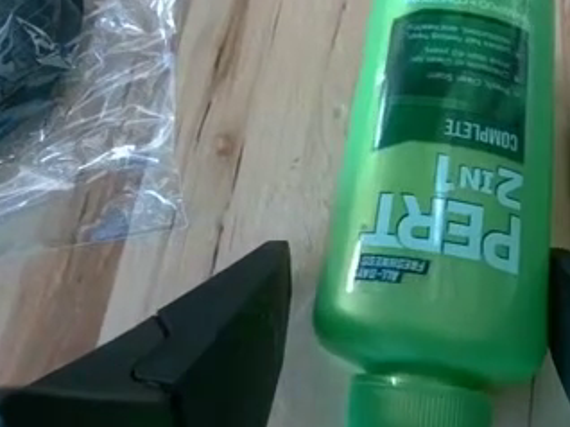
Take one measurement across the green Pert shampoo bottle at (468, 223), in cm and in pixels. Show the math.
Actual span ≈ 3.7 cm
Opposite edges: (333, 220), (549, 226)
Span in the image = √((549 − 333)² + (226 − 220)²) = 216 px
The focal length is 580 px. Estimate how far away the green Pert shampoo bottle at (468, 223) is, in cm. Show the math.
Distance = focal length × actual span ÷ span in the image = 580 × 3.7 ÷ 216 = 9.9 cm
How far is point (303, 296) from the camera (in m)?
0.11
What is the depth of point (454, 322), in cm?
9.0
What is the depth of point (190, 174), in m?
0.12
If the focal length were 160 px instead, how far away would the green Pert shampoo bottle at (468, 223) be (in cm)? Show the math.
Distance = focal length × actual span ÷ span in the image = 160 × 3.7 ÷ 216 = 2.7 cm
